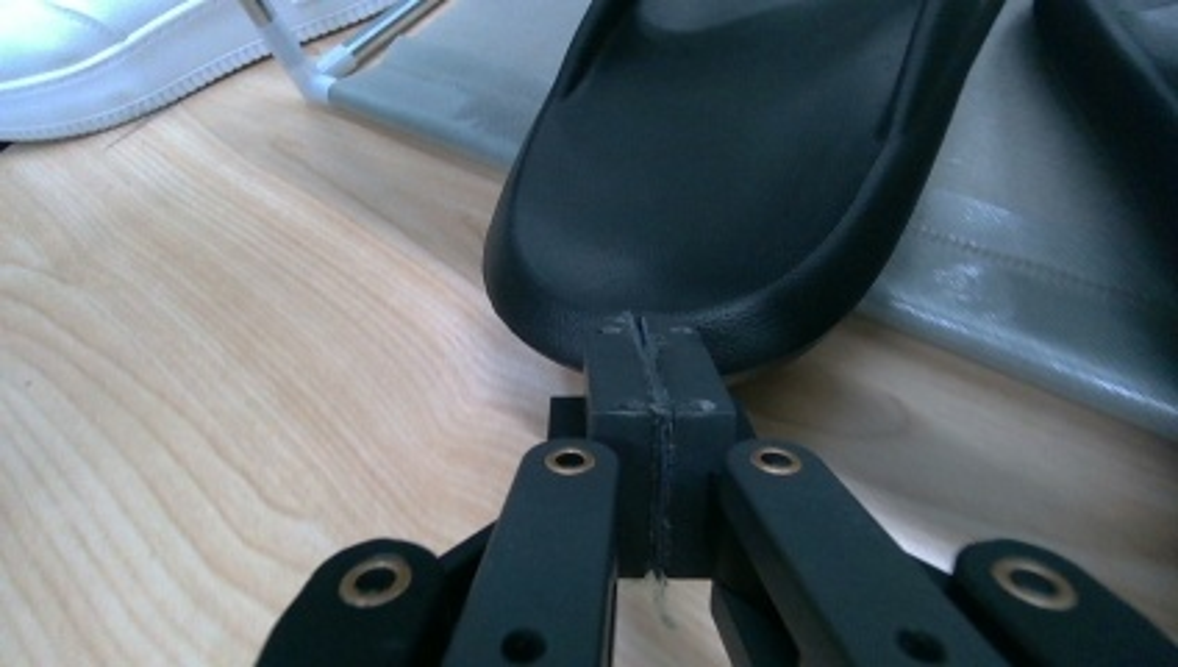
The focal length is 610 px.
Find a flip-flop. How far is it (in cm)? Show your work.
Location: (726, 159)
Endpoints: (507, 186), (921, 186)
Apparent size = 921 − 507 = 414 px
Real size ≈ 9.0 cm
Depth = focal length × real size / apparent size = 610 × 9.0 / 414 = 13.3 cm
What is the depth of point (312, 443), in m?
0.160
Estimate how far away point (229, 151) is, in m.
0.256
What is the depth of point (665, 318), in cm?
10.0
